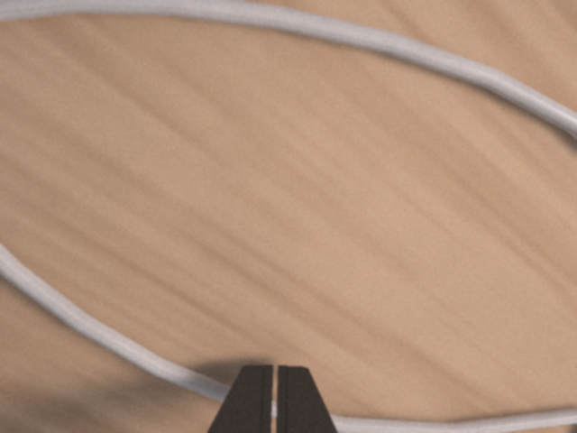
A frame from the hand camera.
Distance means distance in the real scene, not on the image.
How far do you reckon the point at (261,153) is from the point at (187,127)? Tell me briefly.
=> They're about 1.7 cm apart.
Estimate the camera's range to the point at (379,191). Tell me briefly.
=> 12.0 cm, roughly.
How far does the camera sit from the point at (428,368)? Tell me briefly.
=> About 14.0 cm from the camera.
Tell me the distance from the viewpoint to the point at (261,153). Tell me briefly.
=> That's 11.2 cm.
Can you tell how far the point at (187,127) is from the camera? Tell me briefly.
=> Its depth is about 10.8 cm.
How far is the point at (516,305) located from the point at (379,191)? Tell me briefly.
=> ~5.4 cm
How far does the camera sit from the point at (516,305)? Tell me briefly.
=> Maybe 13.7 cm.
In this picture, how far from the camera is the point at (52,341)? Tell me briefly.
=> The depth is 12.0 cm.
